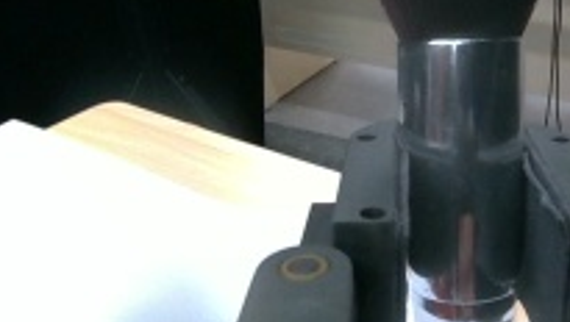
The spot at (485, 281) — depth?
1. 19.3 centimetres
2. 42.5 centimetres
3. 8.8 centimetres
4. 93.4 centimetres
3. 8.8 centimetres

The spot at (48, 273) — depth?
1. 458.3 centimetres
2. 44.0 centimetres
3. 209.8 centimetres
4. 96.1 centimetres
2. 44.0 centimetres

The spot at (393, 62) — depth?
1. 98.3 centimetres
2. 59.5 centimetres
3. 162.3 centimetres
3. 162.3 centimetres

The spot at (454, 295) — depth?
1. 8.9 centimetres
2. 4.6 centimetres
1. 8.9 centimetres

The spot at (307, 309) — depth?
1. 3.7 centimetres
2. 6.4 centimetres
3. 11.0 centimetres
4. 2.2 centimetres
2. 6.4 centimetres

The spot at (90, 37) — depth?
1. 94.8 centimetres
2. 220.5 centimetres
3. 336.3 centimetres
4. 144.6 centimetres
4. 144.6 centimetres

